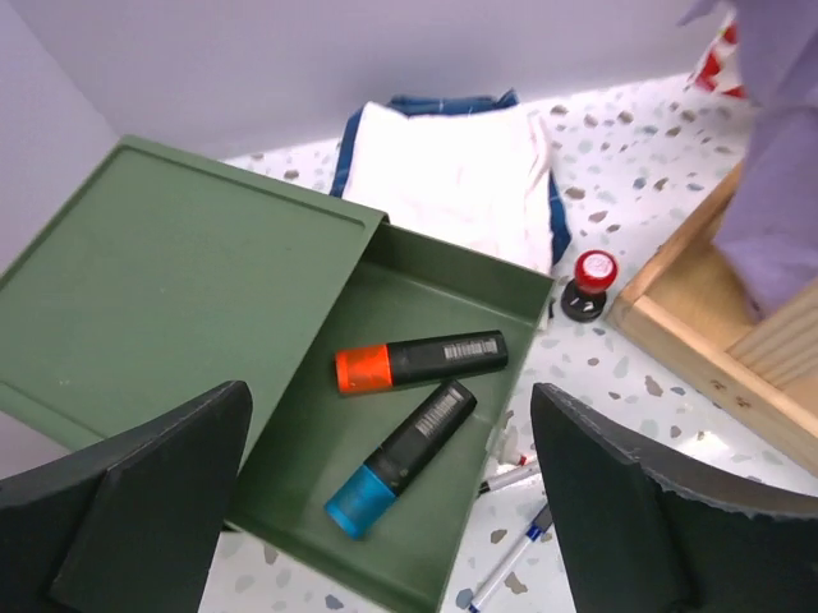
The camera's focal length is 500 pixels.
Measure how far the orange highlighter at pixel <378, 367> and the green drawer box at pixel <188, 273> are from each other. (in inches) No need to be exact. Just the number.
5

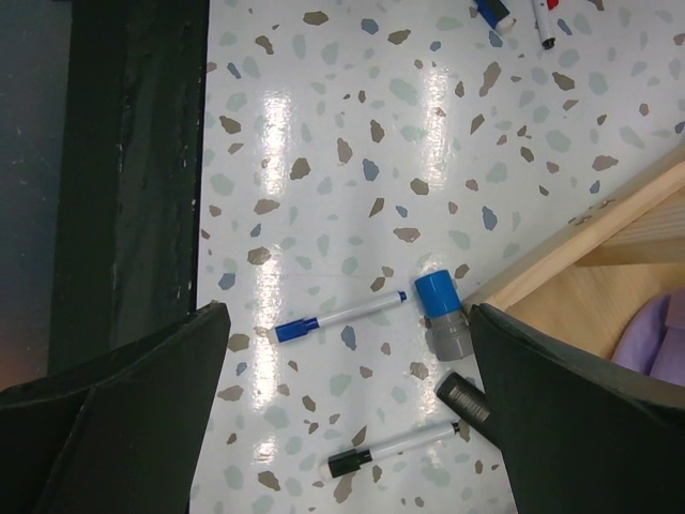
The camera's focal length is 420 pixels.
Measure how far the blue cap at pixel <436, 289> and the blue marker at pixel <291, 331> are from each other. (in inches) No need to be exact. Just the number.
4

